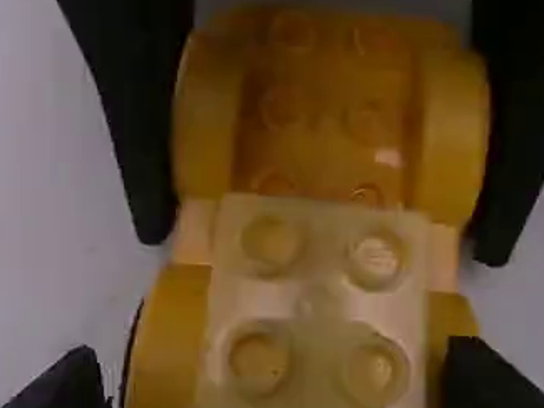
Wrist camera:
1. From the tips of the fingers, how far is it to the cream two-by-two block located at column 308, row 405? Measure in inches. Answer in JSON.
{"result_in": 0.3}
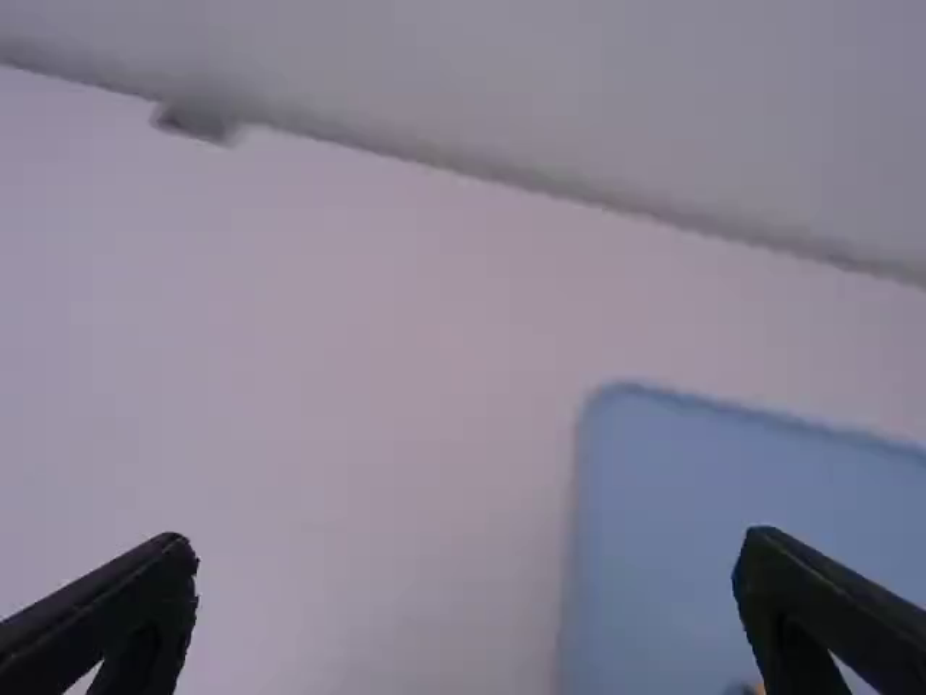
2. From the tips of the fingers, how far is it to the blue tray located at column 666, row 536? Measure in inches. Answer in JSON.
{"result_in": 11.7}
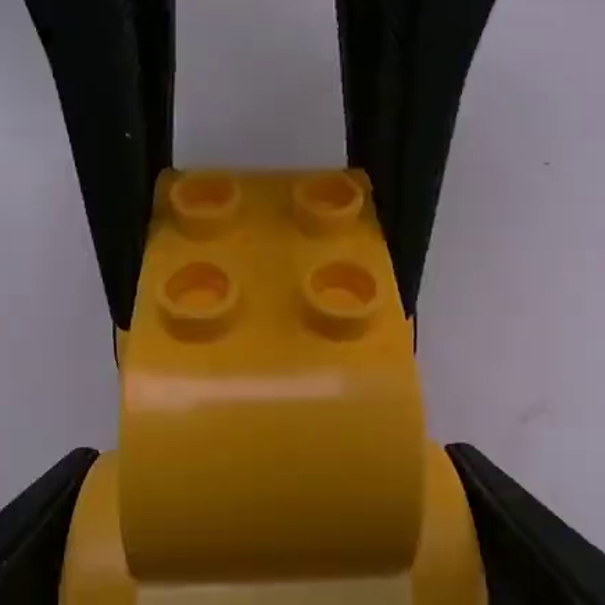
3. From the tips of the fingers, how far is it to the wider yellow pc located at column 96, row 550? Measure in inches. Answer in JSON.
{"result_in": 1.5}
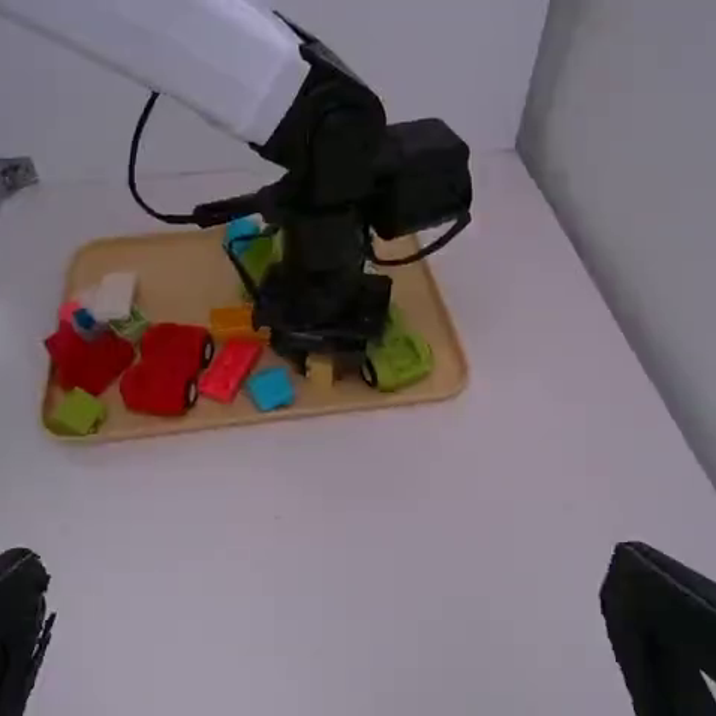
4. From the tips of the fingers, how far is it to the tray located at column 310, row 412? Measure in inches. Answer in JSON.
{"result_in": 16.3}
